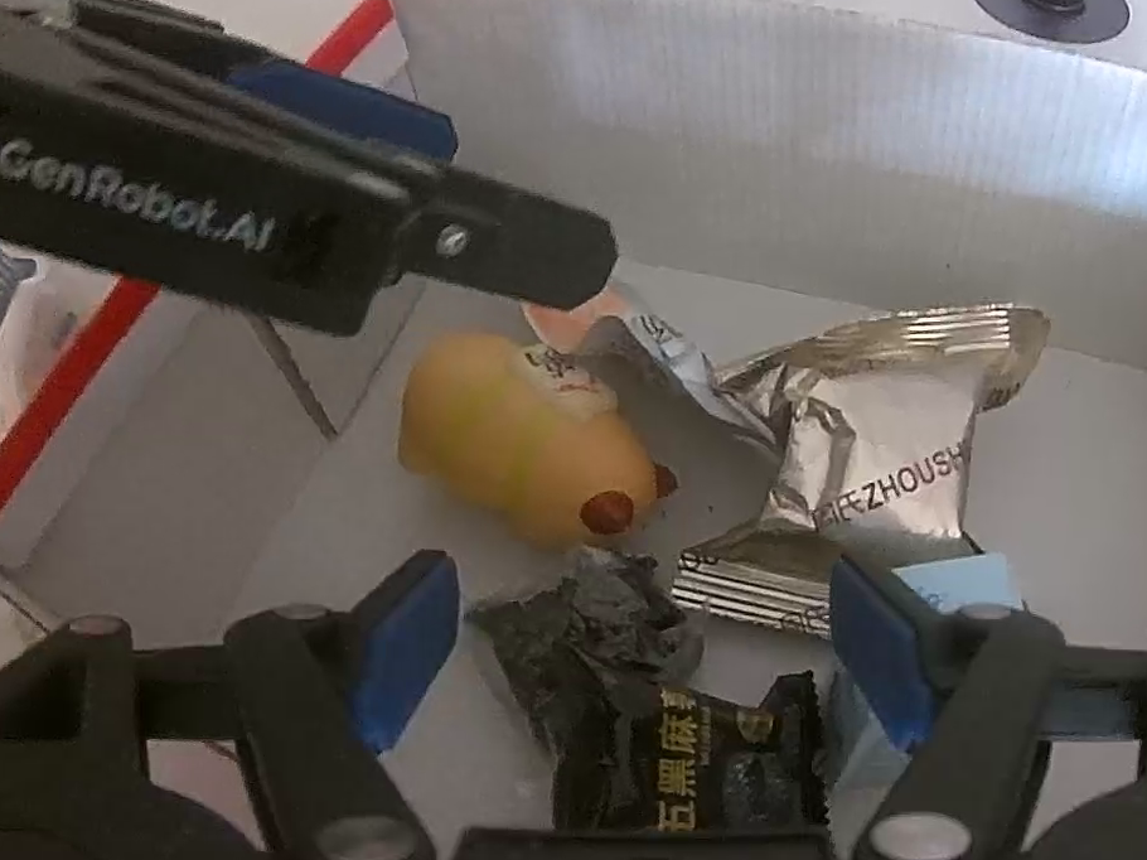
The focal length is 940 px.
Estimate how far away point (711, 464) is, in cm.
27.6
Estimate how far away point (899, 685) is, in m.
0.106
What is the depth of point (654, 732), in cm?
19.1
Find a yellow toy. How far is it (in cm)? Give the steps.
Pixel: (511, 425)
Edges: (413, 367), (649, 511)
Size in the image = √((649 − 413)² + (511 − 367)²) = 276 px
True size ≈ 7.7 cm
Depth = focal length × true size / size in the image = 940 × 7.7 / 276 = 26.2 cm
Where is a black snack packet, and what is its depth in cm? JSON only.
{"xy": [651, 755], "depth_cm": 18.8}
